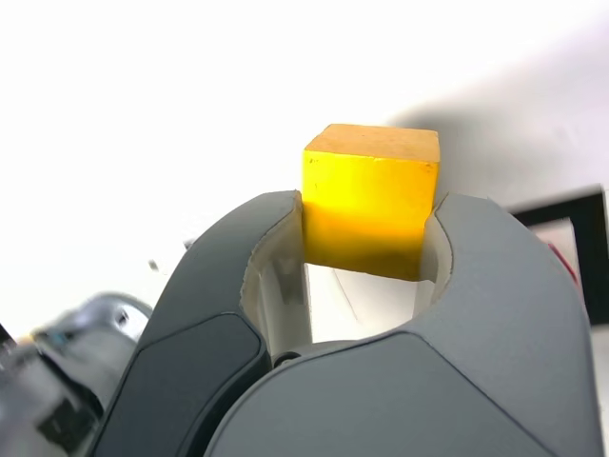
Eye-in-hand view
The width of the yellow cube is four centimetres.
